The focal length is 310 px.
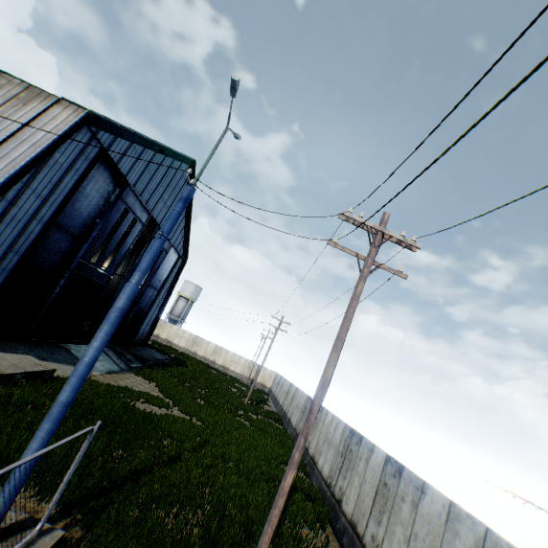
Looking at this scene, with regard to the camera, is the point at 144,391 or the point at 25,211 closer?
the point at 25,211

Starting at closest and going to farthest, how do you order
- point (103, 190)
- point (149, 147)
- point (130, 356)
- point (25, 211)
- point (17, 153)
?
point (17, 153) < point (25, 211) < point (103, 190) < point (149, 147) < point (130, 356)

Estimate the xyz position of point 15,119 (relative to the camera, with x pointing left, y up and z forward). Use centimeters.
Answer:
(1084, 649, 1291)

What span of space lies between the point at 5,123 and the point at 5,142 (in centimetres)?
111

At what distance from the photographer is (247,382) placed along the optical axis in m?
55.8

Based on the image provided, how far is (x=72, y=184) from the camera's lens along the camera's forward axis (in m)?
15.1

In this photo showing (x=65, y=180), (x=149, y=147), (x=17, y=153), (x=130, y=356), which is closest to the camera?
(x=17, y=153)

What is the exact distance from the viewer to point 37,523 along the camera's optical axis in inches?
252

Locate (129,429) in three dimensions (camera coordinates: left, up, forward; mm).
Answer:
(6048, -6532, 12977)

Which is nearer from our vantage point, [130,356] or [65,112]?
[65,112]

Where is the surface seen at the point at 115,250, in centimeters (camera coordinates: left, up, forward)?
(1864, 275, 3618)

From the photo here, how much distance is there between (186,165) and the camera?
25.9m

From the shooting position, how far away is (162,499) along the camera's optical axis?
8.63 metres

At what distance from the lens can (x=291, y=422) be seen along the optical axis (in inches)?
1083

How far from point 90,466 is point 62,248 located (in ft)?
40.7

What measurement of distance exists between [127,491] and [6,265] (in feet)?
36.8

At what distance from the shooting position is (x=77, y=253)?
60.6 feet

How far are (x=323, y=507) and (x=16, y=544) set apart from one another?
1136 centimetres

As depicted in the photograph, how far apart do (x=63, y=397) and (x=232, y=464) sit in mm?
10210

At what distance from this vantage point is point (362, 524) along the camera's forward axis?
429 inches

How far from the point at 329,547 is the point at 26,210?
18066 mm

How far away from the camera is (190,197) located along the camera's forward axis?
7.33 meters

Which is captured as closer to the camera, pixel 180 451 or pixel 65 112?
pixel 180 451
